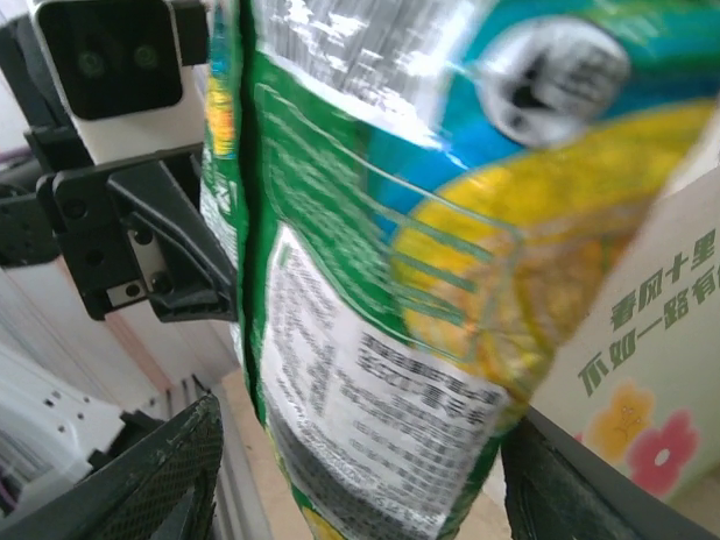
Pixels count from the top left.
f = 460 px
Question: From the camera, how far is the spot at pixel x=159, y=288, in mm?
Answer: It's 186 mm away.

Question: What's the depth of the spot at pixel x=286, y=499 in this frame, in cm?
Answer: 49.7 cm or so.

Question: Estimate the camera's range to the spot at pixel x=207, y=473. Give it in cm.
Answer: Looks like 8.8 cm.

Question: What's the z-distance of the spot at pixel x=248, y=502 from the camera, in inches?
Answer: Roughly 20.3 in.

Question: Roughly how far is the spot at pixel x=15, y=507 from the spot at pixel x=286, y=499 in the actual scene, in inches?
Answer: It's about 17.9 in.

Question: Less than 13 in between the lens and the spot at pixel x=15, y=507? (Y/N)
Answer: N

